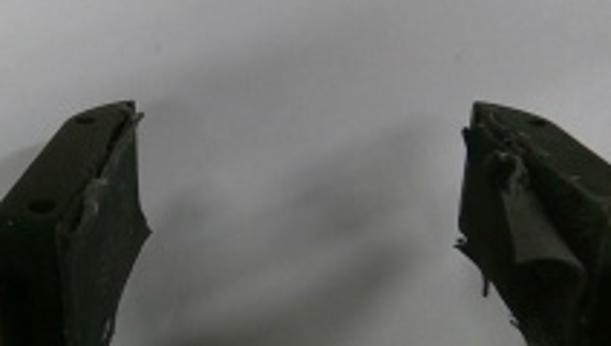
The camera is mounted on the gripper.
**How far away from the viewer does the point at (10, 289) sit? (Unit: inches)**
Roughly 2.7 inches

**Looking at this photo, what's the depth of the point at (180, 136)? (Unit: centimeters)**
Roughly 12.3 centimeters

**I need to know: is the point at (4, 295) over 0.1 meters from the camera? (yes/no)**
No

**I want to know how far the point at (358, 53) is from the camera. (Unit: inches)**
Roughly 5.4 inches

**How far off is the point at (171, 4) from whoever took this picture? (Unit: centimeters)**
Roughly 13.3 centimeters

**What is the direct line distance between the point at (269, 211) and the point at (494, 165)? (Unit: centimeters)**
Roughly 4.8 centimeters

